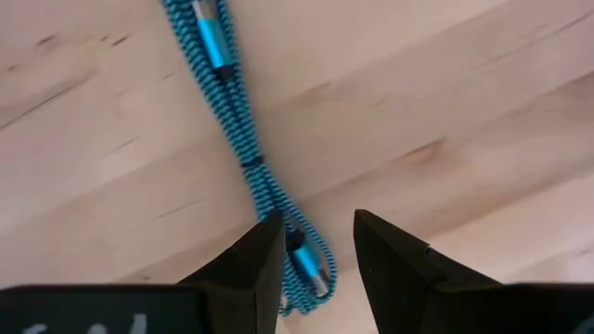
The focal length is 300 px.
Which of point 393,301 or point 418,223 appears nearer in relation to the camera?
point 393,301

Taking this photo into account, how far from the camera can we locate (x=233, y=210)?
0.465 feet

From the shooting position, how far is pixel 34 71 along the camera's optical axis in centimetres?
12.1

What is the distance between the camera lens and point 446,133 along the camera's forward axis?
0.139 meters

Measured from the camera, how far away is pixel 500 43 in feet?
0.429

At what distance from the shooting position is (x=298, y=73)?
12.8 centimetres

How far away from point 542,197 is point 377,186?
0.285 feet

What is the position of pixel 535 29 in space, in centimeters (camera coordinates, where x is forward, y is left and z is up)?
(13.0, -10.5, 6.1)

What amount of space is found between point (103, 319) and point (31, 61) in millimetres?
134

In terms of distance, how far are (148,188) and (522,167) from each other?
17.8 cm

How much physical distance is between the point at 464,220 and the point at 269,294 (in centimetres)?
12.2

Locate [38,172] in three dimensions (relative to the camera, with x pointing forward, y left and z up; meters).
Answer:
(0.131, 0.112, -0.002)

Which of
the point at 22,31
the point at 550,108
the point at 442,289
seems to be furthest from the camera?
the point at 550,108

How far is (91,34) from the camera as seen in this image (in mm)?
119

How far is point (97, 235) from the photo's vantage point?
14.0 centimetres

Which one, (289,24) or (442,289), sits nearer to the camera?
(442,289)

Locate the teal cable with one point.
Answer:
(243,139)

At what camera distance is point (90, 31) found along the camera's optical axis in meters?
0.119
